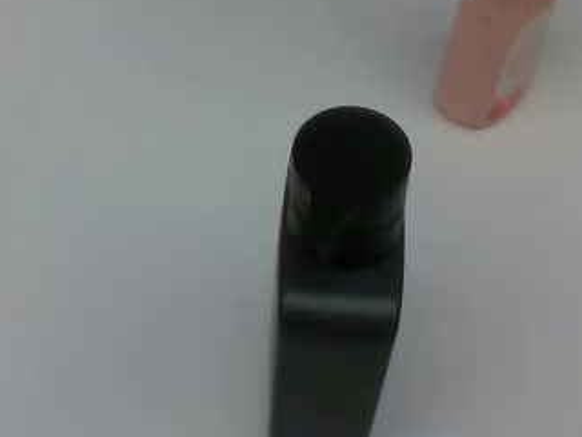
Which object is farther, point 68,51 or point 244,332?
point 68,51

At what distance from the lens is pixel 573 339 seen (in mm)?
419

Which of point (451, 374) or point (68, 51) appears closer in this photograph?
point (451, 374)

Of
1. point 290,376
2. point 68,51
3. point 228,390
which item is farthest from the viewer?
point 68,51

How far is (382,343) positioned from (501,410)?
0.116 m

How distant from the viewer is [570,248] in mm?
443

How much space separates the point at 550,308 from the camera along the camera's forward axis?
1.396ft

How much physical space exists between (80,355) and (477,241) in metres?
0.161

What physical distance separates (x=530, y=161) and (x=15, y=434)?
0.770ft

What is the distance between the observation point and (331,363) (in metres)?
0.312

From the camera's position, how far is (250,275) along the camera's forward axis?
0.426 meters

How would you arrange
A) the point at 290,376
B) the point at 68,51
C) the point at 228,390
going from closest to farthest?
the point at 290,376 < the point at 228,390 < the point at 68,51

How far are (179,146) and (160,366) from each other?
10.4cm

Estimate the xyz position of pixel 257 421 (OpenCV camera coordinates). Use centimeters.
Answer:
(-1.2, 7.1, 39.0)

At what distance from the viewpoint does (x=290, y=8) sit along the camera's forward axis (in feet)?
1.690

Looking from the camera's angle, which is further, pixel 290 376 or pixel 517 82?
pixel 517 82

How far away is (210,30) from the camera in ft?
1.650

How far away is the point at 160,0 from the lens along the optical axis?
51.2cm

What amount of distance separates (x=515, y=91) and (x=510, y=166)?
0.101ft

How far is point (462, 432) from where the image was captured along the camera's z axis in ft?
1.291

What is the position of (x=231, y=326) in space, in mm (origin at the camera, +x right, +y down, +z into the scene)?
(-22, 40, 412)

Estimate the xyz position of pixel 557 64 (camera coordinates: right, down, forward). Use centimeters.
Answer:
(11.8, -6.9, 50.2)

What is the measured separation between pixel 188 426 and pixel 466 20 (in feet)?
0.612
